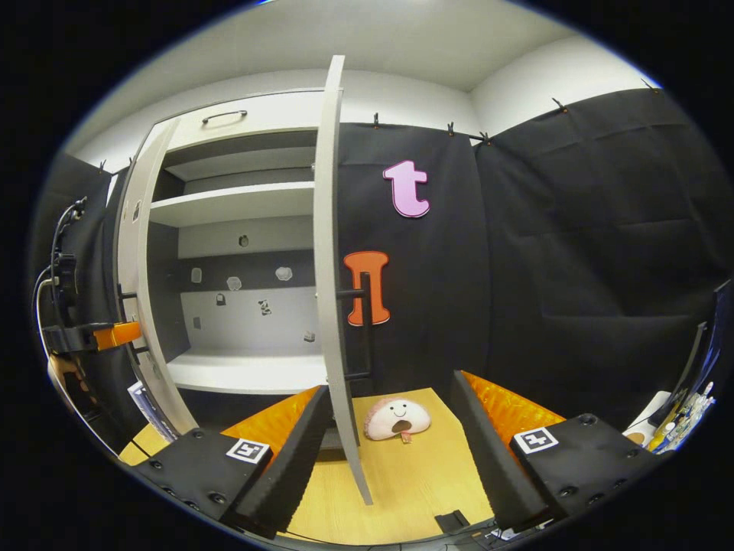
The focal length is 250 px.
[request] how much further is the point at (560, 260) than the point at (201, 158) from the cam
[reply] 27.7 cm
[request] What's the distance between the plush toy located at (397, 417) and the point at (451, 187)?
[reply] 109.8 cm
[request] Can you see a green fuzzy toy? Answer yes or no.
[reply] no
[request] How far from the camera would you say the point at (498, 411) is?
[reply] 8.5 cm
